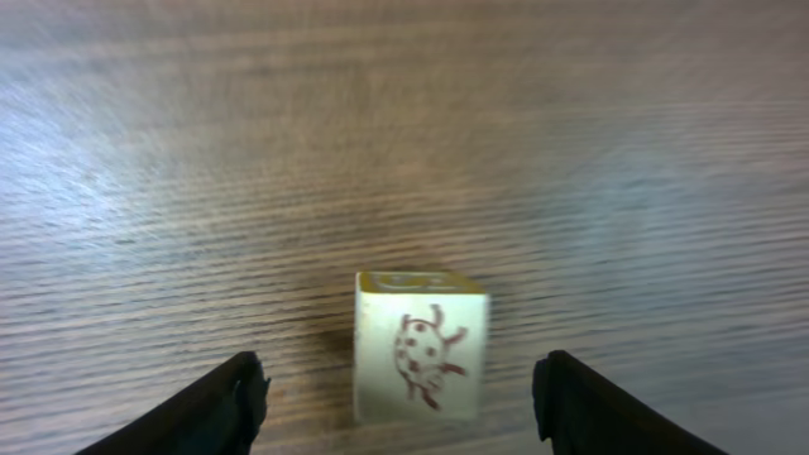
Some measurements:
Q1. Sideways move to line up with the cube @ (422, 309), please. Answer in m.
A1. right: 0.005

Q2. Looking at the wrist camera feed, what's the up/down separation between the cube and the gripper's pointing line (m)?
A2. up: 0.016

